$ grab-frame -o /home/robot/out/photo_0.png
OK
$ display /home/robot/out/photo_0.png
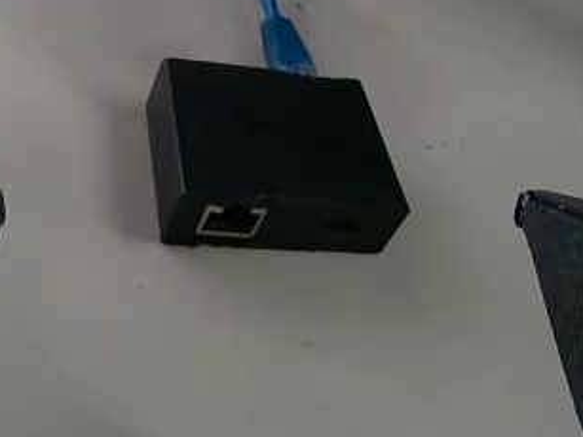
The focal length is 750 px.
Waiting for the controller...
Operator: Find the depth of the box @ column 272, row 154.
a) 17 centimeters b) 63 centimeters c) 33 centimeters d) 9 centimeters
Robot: a
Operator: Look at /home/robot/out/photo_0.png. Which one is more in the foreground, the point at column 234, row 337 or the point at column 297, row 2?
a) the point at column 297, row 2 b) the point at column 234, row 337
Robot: b
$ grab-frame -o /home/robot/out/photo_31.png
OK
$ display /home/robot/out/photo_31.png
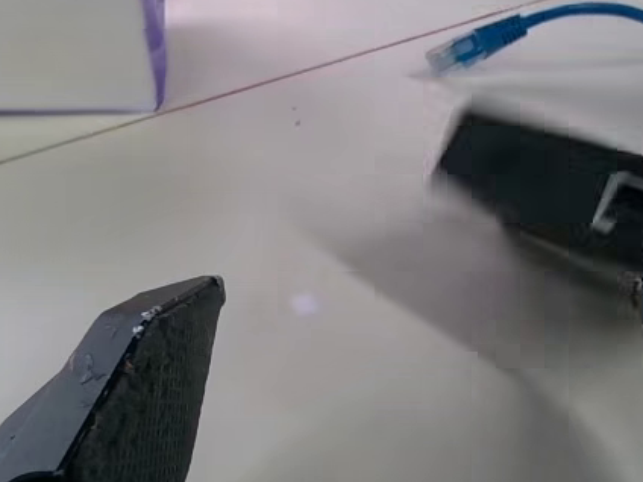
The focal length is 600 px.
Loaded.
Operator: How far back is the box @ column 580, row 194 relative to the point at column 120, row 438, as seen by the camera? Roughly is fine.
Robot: 4 centimeters.
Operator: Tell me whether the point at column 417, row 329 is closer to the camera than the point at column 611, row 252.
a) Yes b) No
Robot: b
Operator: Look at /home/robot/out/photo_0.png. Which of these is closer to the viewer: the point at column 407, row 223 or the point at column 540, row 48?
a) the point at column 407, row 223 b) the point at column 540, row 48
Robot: a
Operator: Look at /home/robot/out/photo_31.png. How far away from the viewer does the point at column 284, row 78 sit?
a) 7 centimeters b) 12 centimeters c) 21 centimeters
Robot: c
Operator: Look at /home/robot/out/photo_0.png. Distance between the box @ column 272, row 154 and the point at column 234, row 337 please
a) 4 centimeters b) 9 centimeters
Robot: a
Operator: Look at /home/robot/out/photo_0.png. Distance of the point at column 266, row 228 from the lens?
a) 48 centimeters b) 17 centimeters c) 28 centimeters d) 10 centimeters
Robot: b
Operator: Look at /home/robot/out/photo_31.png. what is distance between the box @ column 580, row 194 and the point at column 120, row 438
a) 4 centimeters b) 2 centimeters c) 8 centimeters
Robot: c
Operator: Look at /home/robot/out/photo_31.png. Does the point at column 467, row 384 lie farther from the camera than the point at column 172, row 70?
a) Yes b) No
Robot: b
